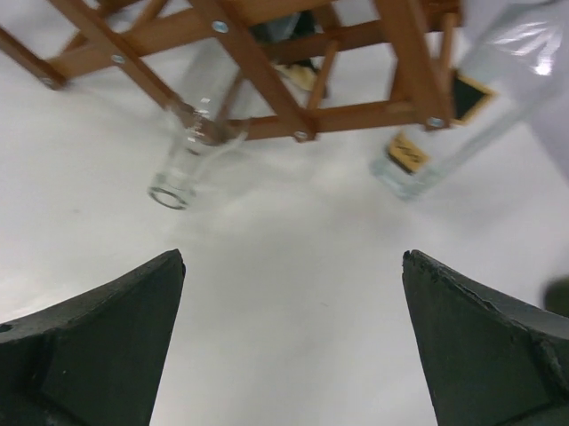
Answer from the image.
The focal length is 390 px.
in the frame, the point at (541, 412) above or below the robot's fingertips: below
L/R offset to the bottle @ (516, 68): 150mm to the right
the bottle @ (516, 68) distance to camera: 258mm
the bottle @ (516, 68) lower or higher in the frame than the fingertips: higher
